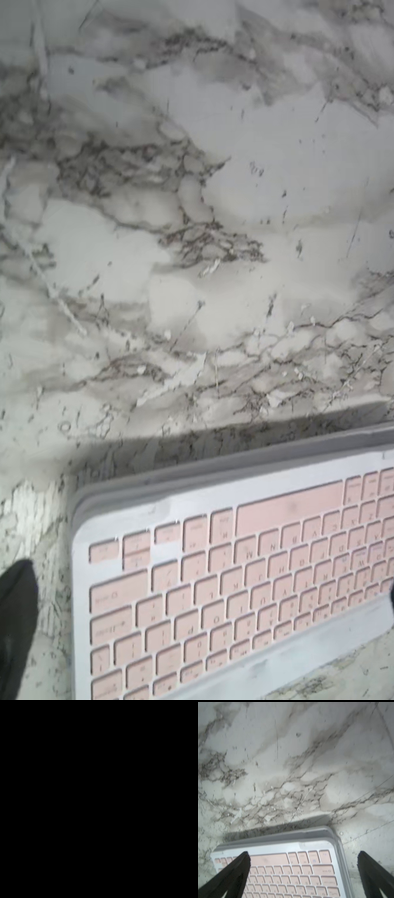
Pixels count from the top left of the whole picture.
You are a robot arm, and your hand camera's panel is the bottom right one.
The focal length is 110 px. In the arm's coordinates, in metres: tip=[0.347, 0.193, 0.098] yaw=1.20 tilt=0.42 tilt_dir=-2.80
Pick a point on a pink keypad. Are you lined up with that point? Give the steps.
Pink keypad: at (286, 871)
Where the gripper would land: (319, 823)
Offset right in the picture ~ -0.049 m
Offset up in the picture ~ -0.075 m
Picture right, in the arm's axes = (cos(yaw), sin(yaw)) = (cos(1.20), sin(1.20)) = (0.362, 0.932)
Picture up, in the arm's axes = (-sin(yaw), cos(yaw)) = (-0.932, 0.362)
Move = offset right * picture right + offset up * picture up = -0.049 * (0.362, 0.932) + (-0.075) * (-0.932, 0.362) = (0.052, -0.073) m
Goal = tip + move = (0.347, 0.193) + (0.052, -0.073) = (0.399, 0.120) m
Distance to move = sqrt(0.052**2 + (-0.073)**2) = 0.090 m
Lined up (within 0.02 m)? 0.090 >= 0.02, so no
